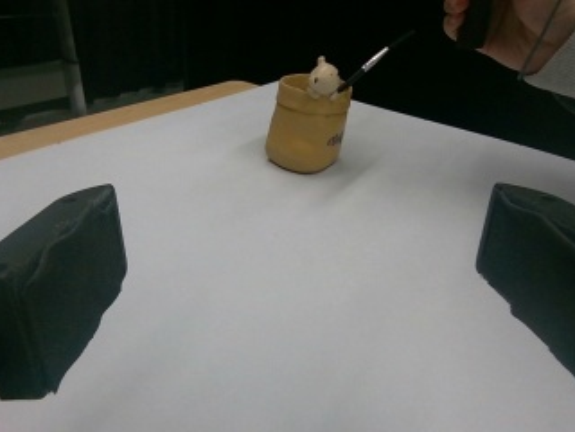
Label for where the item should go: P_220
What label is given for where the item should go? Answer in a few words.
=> P_220
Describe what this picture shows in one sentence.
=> A yellowish-brown pot with a small bear-like figure at its rim and a thin brush sticking out stands on a white surface, with dark gripper jaws at both sides and a person's hand at the upper right.
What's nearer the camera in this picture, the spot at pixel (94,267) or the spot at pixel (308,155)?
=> spot at pixel (94,267)
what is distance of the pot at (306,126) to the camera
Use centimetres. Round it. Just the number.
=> 36
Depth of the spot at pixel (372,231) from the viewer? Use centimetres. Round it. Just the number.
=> 32
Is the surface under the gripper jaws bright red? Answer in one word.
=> White
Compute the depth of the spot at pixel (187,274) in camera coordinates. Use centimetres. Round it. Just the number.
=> 25
